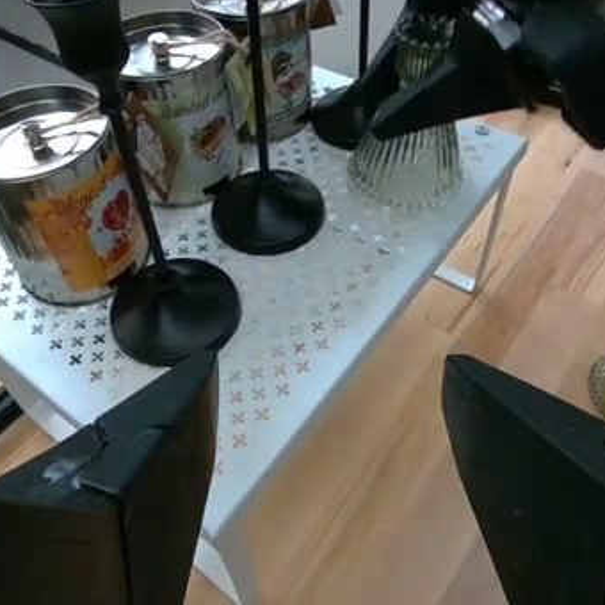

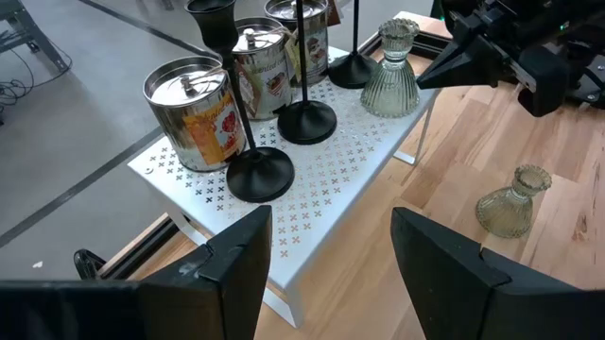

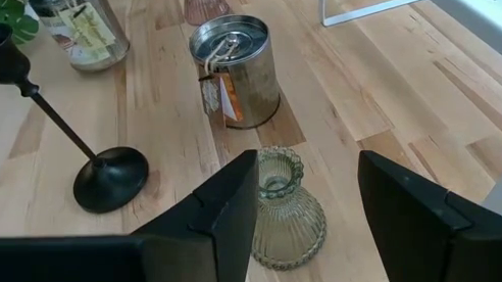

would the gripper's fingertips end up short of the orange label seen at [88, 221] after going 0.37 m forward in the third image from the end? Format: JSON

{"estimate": false}

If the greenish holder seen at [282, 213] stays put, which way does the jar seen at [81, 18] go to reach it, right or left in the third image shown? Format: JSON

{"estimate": "right"}

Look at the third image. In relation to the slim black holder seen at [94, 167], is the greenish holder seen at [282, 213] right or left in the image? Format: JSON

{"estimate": "right"}

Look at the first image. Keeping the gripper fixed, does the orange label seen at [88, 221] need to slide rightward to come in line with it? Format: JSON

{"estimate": true}

